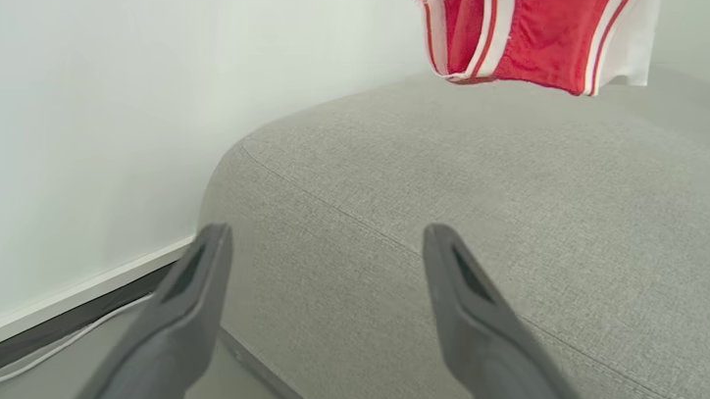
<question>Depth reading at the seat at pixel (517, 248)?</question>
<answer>Relative to the camera, the seat at pixel (517, 248) sits at a depth of 37 cm.</answer>
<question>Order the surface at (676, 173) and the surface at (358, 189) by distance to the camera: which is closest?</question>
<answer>From the camera's viewpoint, the closer of the surface at (676, 173) and the surface at (358, 189) is the surface at (358, 189).</answer>
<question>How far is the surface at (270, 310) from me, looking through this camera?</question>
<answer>The surface at (270, 310) has a depth from the camera of 45 cm.</answer>
